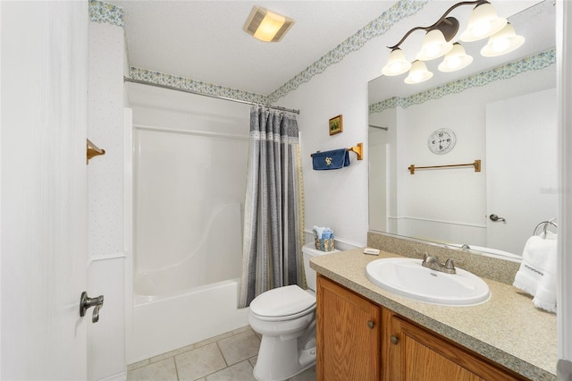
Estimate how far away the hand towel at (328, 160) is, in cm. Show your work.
Edges: (311, 162), (349, 157)
True span ≈ 30.4 cm
Apparent span = sqrt((349 - 311)^2 + (162 - 157)^2) = 38 px
Focal length ≈ 230 px
Distance from the camera = focal length * true span / apparent span = 230 * 30.4 / 38 = 184.0 cm
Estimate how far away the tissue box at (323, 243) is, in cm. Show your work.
Edges: (314, 244), (334, 244)
True span ≈ 15.5 cm
Apparent span = 334 - 314 = 20 px
Distance from the camera = focal length * true span / apparent span = 230 * 15.5 / 20 = 178.2 cm
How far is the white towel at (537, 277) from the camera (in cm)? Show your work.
Edges: (548, 232), (547, 312)
True span ≈ 28.3 cm
Apparent span = sqrt((548 - 547)^2 + (312 - 232)^2) = 80 px
Distance from the camera = focal length * true span / apparent span = 230 * 28.3 / 80 = 81.4 cm
